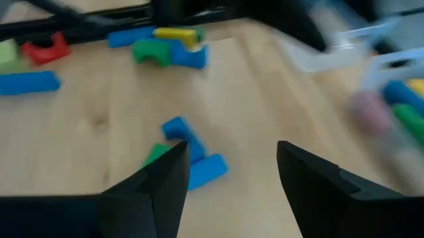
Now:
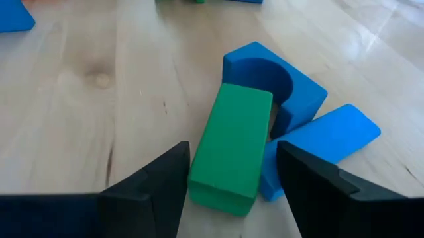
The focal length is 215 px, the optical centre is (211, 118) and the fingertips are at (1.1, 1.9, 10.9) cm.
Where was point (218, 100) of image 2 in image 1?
[154, 153]
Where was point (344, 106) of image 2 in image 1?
[215, 155]
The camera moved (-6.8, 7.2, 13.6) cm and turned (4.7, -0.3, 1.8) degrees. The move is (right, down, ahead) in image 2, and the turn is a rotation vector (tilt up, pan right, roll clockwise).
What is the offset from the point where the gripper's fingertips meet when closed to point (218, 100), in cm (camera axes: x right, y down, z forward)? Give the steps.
Same point in image 1: (154, 153)
Lens distortion: small
Corrected for the turn = (154, 153) rotated by (-4.7, 0.3, -1.8) degrees = (156, 173)
Disparity in y = 173 - 100 = 73 px
Pixels from centre = 173 - 118 = 55 px
Depth = (focal length · move down - pixels from centre · move ahead) / disparity = (215 · 7.2 - 55 · 13.6) / 73 = (1548 - 748) / 73 = 800 / 73 = 11.0 cm
Right of the camera = (x - centre x) · depth / focal length = (218 - 211) · 11.0 / 215 = 0.4 cm
Down from the camera = (y - centre y) · depth / focal length = (100 - 118) · 11.0 / 215 = -0.9 cm
From the fingertips = (right, down, depth) - fingertips = (0.4, -0.9, 11.0) - (1.1, 1.9, 10.9) = (-0.7, -2.8, 0.1) cm
Between the fingers? no
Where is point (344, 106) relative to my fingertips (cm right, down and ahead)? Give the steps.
Same point in image 1: (215, 155)
Lens distortion: small
Corrected for the turn = (215, 155) rotated by (-4.7, 0.3, -1.8) degrees = (218, 173)
Disparity in x = 218 - 344 = -126 px
Pixels from centre = 218 - 211 = 7 px
Depth = (focal length · move right - pixels from centre · move ahead) / disparity = (215 · (-6.8) - 7 · 13.6) / (-126) = (-1462 - 95.2) / (-126) = -1557.2 / (-126) = 12.4 cm
Right of the camera = (x - centre x) · depth / focal length = (344 - 211) · 12.4 / 215 = 7.7 cm
Down from the camera = (y - centre y) · depth / focal length = (106 - 118) · 12.4 / 215 = -0.7 cm
From the fingertips = (right, down, depth) - fingertips = (7.7, -0.7, 12.4) - (1.1, 1.9, 10.9) = (6.6, -2.6, 1.5) cm
Between the fingers? no
